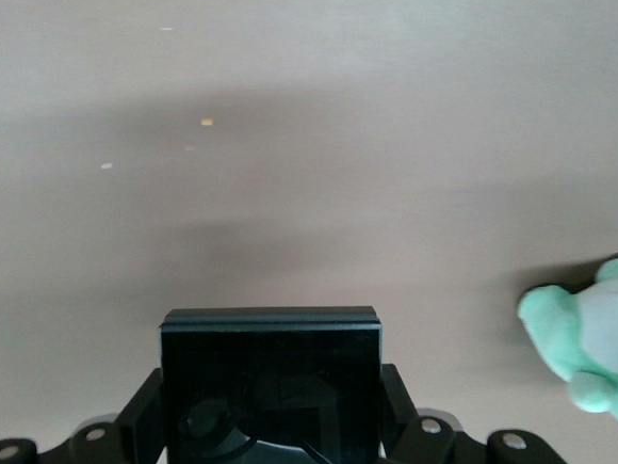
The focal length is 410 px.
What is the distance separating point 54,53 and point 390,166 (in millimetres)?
238

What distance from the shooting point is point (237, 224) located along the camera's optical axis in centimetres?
30.9

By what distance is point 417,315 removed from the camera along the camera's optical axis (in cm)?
33.7

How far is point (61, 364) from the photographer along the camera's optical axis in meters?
0.36

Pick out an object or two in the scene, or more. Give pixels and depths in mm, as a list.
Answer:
- black phone [271, 361]: 137 mm

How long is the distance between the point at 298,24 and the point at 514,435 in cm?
24.7

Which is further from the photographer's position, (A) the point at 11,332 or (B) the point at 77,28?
(A) the point at 11,332

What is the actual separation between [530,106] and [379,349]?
8.87 inches

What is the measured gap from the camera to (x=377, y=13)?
10.10 inches

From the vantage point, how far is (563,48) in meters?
0.26

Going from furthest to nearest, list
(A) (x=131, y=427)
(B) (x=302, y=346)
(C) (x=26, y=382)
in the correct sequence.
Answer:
(C) (x=26, y=382) → (B) (x=302, y=346) → (A) (x=131, y=427)

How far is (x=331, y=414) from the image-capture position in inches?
5.49

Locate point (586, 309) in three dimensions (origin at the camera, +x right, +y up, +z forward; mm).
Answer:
(190, -53, 283)

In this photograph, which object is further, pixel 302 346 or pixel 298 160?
pixel 298 160

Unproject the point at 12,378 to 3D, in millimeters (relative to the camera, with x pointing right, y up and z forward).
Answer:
(-267, -131, 363)

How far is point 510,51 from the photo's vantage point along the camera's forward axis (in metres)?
0.27

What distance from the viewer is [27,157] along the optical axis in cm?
29.0

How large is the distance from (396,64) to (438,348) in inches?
9.00
